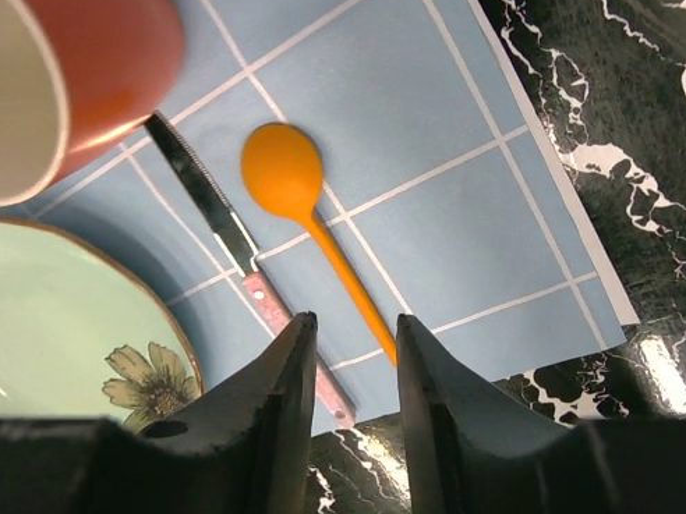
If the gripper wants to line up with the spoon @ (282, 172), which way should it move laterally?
left
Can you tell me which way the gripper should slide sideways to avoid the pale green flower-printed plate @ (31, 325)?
right
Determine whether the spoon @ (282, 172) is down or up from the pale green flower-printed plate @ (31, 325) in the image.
up
